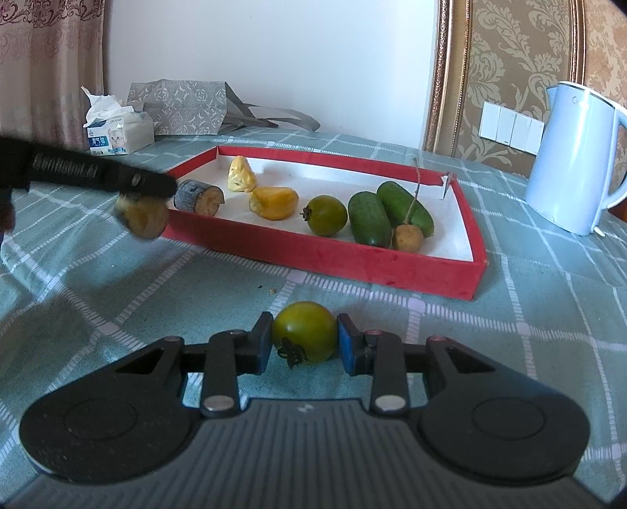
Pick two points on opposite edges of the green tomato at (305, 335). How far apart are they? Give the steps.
Physical size ≈ 2.9 cm
Edges: (298, 301), (311, 362)
Size in the image = sqrt((311 - 298)^2 + (362 - 301)^2) = 62 px
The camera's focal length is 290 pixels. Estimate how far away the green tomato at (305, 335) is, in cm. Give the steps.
Depth = focal length * physical size / size in the image = 290 * 2.9 / 62 = 13.6 cm
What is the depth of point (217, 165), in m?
0.380
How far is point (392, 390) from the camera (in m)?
0.061
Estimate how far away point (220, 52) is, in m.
0.746
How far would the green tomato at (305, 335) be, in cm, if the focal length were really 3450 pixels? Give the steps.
Depth = focal length * physical size / size in the image = 3450 * 2.9 / 62 = 161.4 cm
